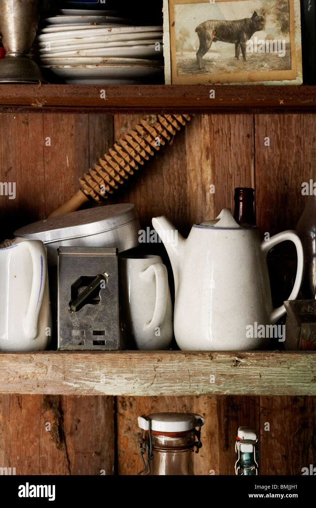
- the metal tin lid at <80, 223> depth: 48.9 in
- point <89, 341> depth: 47.3 in
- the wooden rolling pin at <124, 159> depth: 54.1 in
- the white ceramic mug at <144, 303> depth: 49.1 in
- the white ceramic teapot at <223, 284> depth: 47.2 in
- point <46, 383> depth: 45.8 in
